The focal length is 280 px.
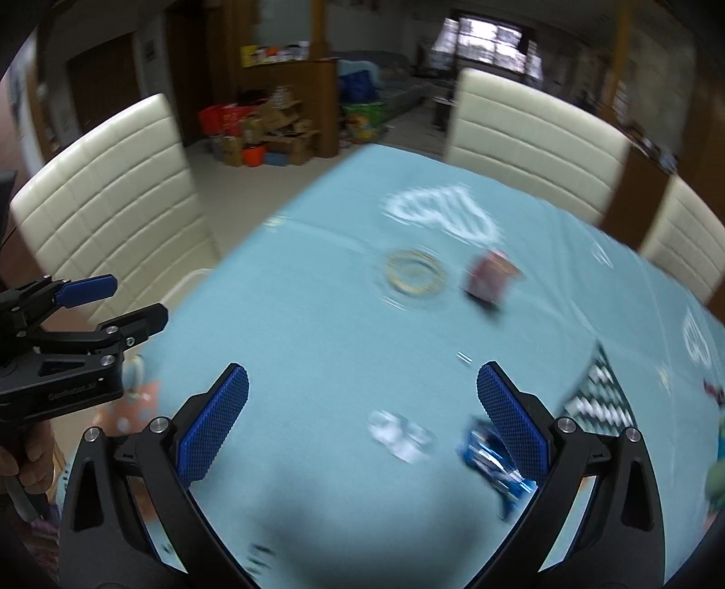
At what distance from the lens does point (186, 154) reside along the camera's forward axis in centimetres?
247.8

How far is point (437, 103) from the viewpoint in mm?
2539

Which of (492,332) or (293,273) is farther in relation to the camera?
(293,273)

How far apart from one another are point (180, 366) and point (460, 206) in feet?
1.354

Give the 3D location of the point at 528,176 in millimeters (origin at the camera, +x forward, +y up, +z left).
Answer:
(497, 250, -366)

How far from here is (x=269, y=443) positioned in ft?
0.605

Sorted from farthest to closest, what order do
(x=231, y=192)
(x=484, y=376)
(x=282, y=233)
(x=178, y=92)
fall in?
(x=178, y=92) > (x=231, y=192) > (x=282, y=233) > (x=484, y=376)

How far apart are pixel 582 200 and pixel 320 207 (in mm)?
558

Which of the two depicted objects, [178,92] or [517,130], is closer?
[517,130]

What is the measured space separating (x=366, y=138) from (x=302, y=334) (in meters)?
2.523

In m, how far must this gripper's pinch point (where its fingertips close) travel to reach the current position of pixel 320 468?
0.110

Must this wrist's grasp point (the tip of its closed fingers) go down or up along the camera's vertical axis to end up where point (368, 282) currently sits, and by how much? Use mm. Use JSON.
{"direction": "up", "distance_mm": 45}

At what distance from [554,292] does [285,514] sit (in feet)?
1.189

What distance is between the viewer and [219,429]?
0.081 meters

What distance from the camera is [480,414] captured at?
0.661 ft

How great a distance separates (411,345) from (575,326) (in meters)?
0.208

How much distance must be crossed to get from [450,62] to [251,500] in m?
6.234

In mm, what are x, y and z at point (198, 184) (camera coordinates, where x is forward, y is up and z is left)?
(1959, 906, 1387)

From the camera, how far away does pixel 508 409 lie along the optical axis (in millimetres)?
82

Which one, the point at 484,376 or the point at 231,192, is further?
the point at 231,192

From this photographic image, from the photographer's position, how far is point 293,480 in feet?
0.549

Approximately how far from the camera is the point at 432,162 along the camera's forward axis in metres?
0.483

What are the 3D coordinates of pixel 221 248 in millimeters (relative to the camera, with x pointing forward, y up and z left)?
(1446, 244, 798)

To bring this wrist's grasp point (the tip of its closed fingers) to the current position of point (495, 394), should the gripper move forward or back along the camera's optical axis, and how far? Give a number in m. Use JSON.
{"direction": "back", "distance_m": 0.036}

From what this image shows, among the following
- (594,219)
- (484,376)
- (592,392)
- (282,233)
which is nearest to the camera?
(484,376)

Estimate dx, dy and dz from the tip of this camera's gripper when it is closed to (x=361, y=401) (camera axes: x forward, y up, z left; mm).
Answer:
(82, -52, 1)

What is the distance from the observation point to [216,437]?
0.077 m
